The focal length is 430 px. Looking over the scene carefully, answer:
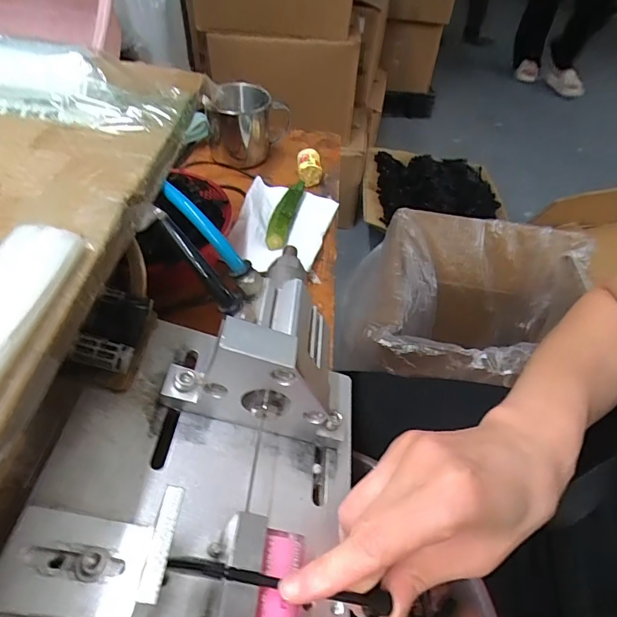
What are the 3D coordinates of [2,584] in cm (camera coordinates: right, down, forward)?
(-11.8, 10.7, 16.7)

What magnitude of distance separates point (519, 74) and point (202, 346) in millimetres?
2790

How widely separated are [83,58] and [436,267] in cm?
81.7

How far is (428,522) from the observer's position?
16.8 centimetres

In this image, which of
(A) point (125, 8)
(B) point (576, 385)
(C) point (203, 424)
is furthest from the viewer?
(A) point (125, 8)

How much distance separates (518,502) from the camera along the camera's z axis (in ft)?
0.613

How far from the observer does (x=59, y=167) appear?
218mm

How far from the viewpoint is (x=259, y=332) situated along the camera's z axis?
214 mm

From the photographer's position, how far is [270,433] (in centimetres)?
25.4

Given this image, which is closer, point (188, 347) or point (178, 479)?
point (178, 479)

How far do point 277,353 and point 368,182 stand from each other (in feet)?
4.456

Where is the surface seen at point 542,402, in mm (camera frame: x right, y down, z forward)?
(138, 55, 256)

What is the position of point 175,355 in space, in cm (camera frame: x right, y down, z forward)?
(-8.2, 2.9, 26.6)

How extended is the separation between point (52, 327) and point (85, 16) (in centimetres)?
54.4

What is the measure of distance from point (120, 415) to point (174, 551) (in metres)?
0.073

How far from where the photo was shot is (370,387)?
49.7cm

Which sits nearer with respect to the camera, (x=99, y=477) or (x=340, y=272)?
(x=99, y=477)

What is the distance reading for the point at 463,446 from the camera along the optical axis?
0.192m

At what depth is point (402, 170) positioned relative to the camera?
1.598 m

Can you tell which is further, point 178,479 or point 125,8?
point 125,8

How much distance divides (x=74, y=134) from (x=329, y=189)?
0.949 feet

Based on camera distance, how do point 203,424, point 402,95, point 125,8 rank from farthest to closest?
1. point 402,95
2. point 125,8
3. point 203,424

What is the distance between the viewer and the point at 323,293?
14.84 inches
